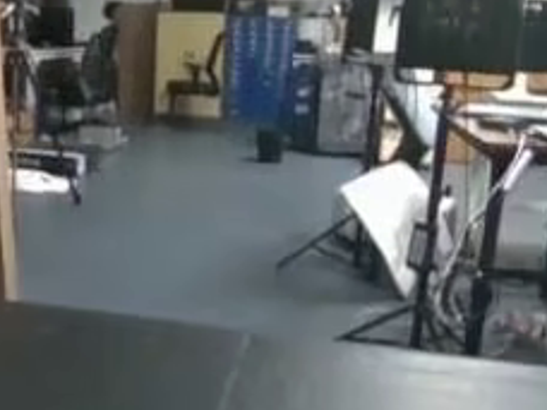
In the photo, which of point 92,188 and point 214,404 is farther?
point 92,188

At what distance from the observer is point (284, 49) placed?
701.5cm

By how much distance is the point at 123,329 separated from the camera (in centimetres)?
65.0

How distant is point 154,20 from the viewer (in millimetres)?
7082

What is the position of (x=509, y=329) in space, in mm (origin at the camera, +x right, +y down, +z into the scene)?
(785, 429, 2801)

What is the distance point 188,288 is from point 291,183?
6.981ft

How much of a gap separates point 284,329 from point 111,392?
231.8 centimetres

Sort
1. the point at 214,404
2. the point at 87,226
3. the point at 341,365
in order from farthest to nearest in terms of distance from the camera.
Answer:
the point at 87,226 > the point at 341,365 > the point at 214,404

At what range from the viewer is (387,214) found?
3.305m

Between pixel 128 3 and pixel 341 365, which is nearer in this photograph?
pixel 341 365

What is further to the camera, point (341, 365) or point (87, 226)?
point (87, 226)

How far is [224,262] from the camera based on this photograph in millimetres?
3551

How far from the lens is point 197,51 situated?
23.141 ft

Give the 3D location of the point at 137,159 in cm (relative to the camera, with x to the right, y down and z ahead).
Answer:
(-100.8, -33.3, 580.2)

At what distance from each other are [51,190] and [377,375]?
4241 mm

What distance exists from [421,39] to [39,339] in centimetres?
181.2

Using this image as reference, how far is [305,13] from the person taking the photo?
7.191 m

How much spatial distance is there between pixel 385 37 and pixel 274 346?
249.9 cm

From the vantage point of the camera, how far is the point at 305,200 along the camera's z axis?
4.772m

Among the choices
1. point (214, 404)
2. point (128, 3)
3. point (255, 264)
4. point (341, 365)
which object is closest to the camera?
point (214, 404)

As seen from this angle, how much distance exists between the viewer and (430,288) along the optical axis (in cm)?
237.7

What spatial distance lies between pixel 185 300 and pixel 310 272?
0.653 meters

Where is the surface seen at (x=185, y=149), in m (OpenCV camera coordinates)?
(-0.699, -0.424, 6.215)
